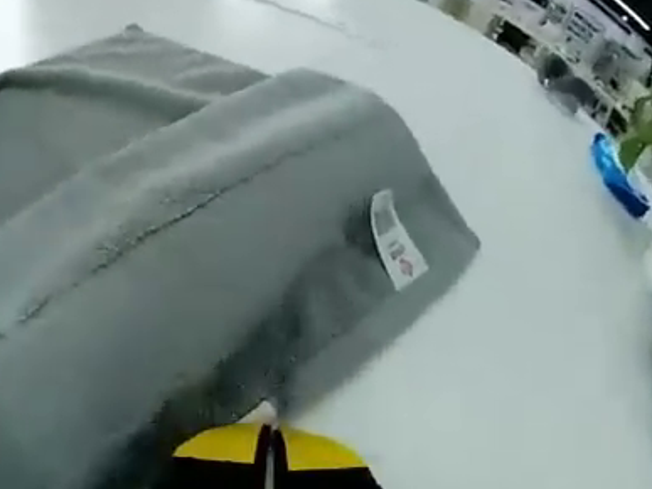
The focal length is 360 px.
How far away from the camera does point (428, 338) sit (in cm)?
16.1

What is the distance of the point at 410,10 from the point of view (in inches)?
24.99

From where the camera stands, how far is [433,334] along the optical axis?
163 millimetres

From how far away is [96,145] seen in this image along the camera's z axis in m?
0.165

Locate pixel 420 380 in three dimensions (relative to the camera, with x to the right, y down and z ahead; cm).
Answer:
(4.4, 5.9, 14.7)

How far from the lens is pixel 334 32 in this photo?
380mm

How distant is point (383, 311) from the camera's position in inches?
6.29

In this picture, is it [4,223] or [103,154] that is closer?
[4,223]

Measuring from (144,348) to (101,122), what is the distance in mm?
153

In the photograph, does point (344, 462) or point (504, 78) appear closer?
point (344, 462)

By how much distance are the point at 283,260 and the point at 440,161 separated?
0.170m

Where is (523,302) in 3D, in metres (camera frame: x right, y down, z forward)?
(0.126, 0.034, 0.198)

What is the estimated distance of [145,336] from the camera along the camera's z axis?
0.348 ft

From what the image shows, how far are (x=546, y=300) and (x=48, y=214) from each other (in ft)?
0.956

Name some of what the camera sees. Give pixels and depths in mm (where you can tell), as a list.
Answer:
- white label (395, 238): 180 mm
- towel (100, 268)
- table (521, 386): 161 mm

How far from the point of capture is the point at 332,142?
169 mm

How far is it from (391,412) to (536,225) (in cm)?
20.8

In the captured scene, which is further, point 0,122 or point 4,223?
point 0,122
